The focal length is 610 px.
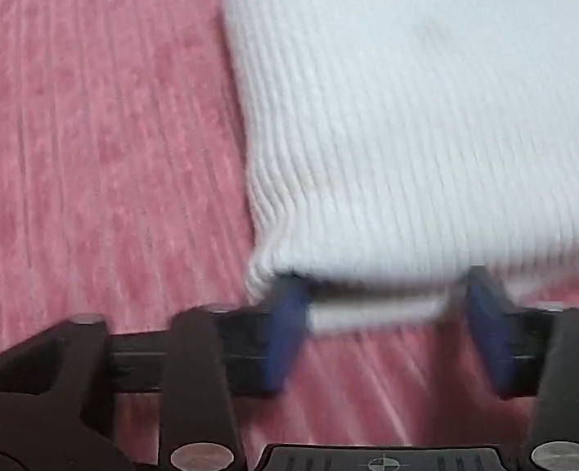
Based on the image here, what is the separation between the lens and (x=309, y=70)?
17.0cm

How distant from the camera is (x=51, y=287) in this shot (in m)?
0.178

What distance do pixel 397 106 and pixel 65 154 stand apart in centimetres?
11.6

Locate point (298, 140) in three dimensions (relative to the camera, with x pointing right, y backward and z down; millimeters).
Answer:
(2, -159, -25)

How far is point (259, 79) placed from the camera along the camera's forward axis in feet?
0.573

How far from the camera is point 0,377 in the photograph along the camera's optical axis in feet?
0.283

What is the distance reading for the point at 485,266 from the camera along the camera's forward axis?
0.505ft

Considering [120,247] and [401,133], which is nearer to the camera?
[401,133]

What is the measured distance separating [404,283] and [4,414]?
4.15 inches

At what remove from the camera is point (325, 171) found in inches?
6.10

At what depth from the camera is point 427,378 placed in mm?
173

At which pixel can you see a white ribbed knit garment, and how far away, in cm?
[454, 75], 17.4 cm

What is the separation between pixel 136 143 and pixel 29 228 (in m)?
0.049

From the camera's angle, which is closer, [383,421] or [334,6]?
[383,421]

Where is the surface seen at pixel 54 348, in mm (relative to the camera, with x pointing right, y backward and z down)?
(-39, -95, 20)

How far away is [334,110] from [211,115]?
72 mm

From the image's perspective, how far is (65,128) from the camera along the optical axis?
0.689ft
